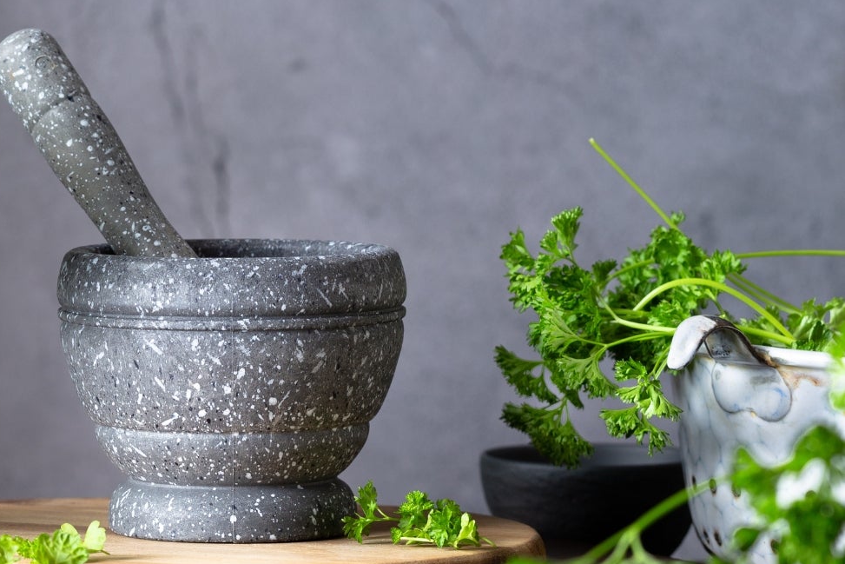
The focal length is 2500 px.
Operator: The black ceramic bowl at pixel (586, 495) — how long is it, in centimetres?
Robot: 8.0
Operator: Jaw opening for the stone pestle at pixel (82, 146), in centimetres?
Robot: 2.5
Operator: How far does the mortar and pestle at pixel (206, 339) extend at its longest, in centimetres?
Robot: 20.3
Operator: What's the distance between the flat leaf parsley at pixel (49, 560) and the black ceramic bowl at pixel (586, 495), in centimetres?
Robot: 26.6
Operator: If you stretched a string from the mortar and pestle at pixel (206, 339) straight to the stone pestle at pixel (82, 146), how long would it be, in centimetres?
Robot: 8.9
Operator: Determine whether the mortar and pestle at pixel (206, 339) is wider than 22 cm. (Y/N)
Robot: N
